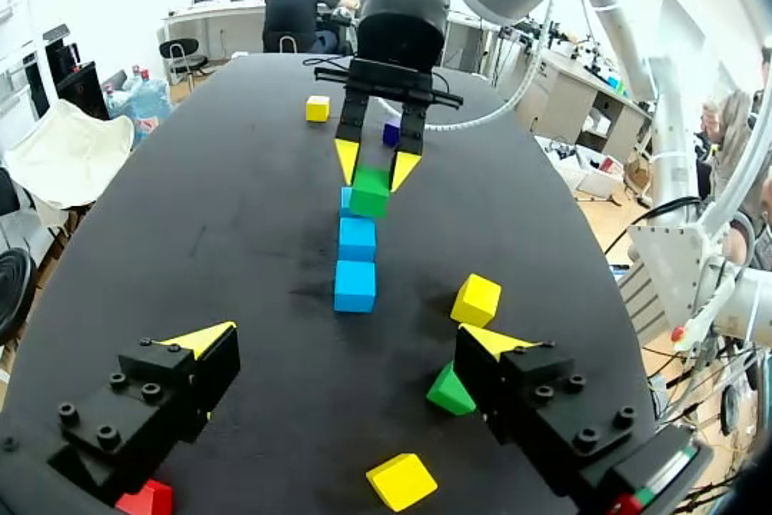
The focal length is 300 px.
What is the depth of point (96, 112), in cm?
123.2
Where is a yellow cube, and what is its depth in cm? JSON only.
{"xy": [479, 293], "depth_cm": 22.0}
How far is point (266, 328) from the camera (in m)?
0.220
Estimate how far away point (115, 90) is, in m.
1.504
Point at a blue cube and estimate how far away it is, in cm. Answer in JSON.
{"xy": [355, 276], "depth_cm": 22.6}
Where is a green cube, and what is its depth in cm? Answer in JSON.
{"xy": [370, 182], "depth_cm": 24.7}
